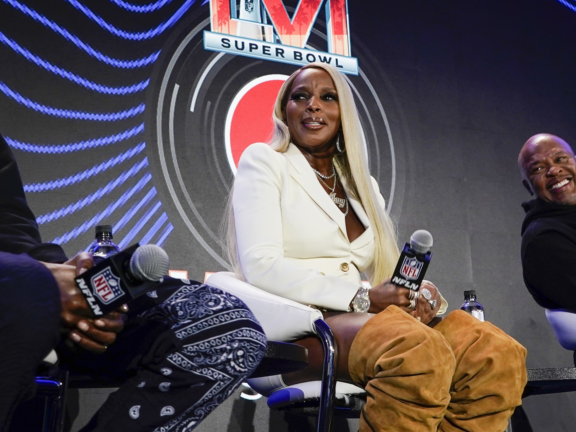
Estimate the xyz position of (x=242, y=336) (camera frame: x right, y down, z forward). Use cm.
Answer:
(-7, 19, 153)

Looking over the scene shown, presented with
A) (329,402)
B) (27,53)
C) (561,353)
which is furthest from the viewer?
(561,353)

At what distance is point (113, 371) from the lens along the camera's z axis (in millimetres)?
1504

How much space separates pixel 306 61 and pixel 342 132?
3.37 feet

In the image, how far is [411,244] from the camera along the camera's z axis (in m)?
2.00

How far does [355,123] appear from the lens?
2.67 m

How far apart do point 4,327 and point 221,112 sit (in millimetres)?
2228

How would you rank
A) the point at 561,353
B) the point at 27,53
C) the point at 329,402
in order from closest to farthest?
the point at 329,402
the point at 27,53
the point at 561,353

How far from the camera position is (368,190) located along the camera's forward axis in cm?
264

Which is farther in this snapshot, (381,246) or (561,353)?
(561,353)

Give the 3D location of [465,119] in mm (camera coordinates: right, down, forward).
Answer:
(726, -393, 4018)

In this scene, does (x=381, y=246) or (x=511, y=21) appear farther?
(x=511, y=21)

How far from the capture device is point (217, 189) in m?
3.32

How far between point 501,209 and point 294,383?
82.5 inches

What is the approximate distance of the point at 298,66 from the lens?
3.62m

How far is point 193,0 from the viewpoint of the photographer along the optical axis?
341 centimetres

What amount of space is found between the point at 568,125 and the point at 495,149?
0.46 m

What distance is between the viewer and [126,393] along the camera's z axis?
1458mm

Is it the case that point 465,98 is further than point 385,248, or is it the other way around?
point 465,98

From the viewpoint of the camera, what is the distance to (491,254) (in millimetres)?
3895

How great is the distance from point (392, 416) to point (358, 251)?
676 millimetres

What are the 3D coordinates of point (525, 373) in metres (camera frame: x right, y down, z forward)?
(0.51, 0.34, 2.12)

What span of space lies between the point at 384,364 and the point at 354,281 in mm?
424
